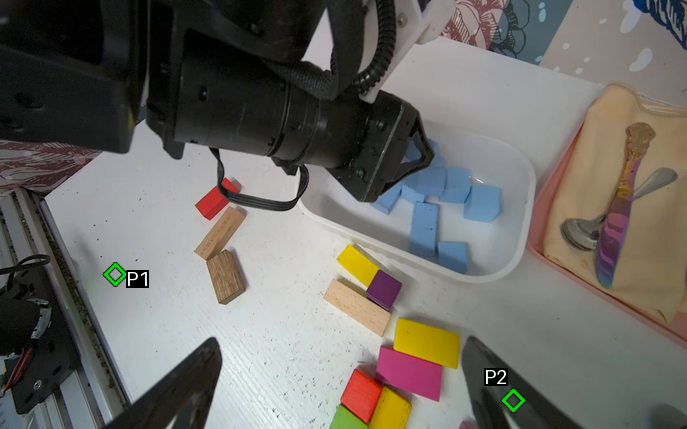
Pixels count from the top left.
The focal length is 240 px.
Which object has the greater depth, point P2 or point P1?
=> Point P1.
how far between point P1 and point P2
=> About 48.1 cm.
